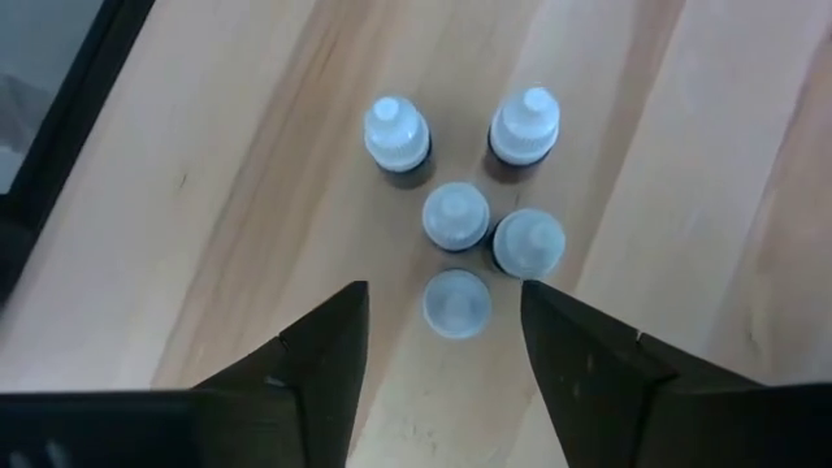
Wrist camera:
What side-to-side motion aligns the claw with the small bottle @ (397, 134), in millimetres?

Left by 14 mm

Report the distance the small bottle @ (397, 134) lies ahead of the fingertips along the gripper's heading. [millimetres]

12 mm

Tell me the end-effector-frame translation to the white cap @ (458, 297). [millimetres]

Right by 1 mm, up by 5 mm and back by 4 mm

As the gripper's camera sees it, which way, up or down, to aim at the small bottle @ (397, 134)?
[1] up
[2] down

1

